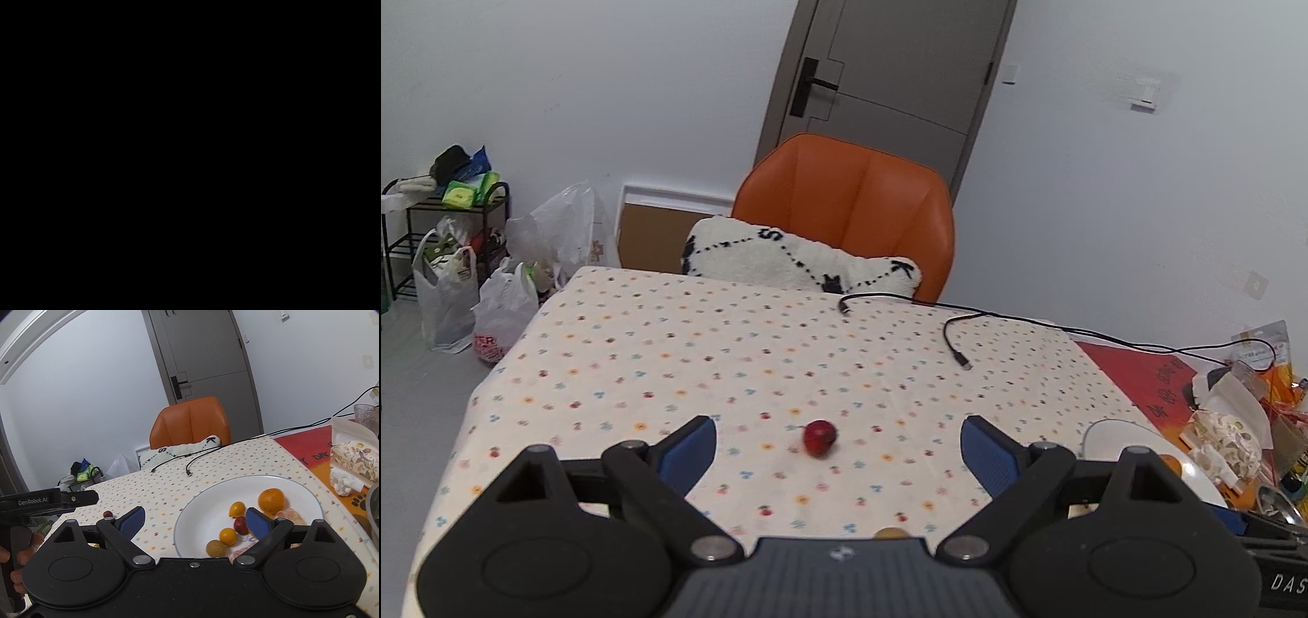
Input: I want to know how far the white plate at (204,500) is from the camera. Report lengths in inches.
Output: around 11.7 inches
Input: Where along the depth axis is pixel (127,524), counting from the camera in inches?
Output: around 3.8 inches
Input: Would you say the brownish round fruit at (216,549) sits under 4 inches away from the camera? (Y/N)
Output: N
Input: Is pixel (153,355) less than 33 inches from the camera? (Y/N)
Output: N
Input: What's farther from the viewpoint: the red fruit at (240,524) or pixel (117,380)?
Output: pixel (117,380)
Input: I'd like the distance from the camera to pixel (268,413). Report lengths in inches.
Output: around 60.2 inches
Input: Find the distance between pixel (122,490) and the camera. Report lengths in inches.
Output: around 19.7 inches
